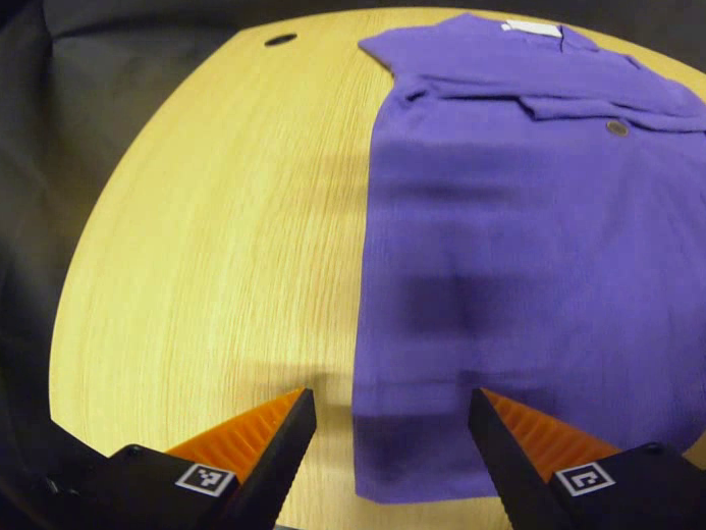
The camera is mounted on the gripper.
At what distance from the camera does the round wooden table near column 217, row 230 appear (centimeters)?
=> Roughly 24.8 centimeters
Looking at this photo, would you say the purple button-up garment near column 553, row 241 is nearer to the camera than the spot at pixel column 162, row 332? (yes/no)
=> Yes
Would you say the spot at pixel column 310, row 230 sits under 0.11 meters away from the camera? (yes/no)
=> No
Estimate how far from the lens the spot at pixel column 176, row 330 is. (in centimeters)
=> Roughly 21.5 centimeters
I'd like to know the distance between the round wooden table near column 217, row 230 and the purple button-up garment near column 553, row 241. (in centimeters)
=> Roughly 25.1 centimeters
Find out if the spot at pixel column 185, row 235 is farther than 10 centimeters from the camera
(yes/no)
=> Yes
